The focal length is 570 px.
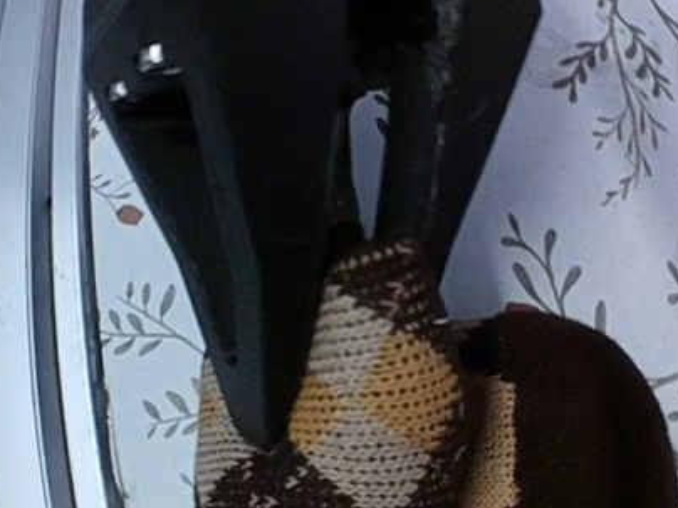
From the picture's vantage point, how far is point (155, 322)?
135 mm

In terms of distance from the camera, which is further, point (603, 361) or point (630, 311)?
point (630, 311)

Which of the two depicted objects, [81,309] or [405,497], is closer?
[405,497]

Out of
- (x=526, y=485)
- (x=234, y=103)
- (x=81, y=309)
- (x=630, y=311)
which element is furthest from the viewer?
(x=81, y=309)

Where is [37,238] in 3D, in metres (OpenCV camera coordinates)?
(-0.087, -0.005, 0.151)

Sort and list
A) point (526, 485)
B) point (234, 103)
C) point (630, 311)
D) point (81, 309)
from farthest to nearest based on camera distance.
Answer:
point (81, 309), point (630, 311), point (526, 485), point (234, 103)

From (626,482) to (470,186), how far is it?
0.194ft

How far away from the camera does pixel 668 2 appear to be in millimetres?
148

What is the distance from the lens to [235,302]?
0.252ft

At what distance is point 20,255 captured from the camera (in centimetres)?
14.9

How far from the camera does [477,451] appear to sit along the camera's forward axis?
9.6 centimetres

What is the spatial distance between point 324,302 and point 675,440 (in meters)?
0.089

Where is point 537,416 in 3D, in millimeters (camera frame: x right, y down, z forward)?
(35, 29, 95)

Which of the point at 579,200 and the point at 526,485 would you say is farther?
the point at 579,200

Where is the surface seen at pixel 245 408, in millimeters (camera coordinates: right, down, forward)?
(-14, 23, 82)

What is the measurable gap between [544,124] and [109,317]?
122 mm

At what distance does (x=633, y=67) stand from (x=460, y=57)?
0.099 m

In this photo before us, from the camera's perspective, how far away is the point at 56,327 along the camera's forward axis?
14.0 cm

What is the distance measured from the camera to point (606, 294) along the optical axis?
0.121 metres

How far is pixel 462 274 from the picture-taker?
12.8cm

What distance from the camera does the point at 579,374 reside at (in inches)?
3.84

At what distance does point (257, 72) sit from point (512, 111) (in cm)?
10.0

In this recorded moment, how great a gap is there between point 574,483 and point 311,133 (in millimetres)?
73
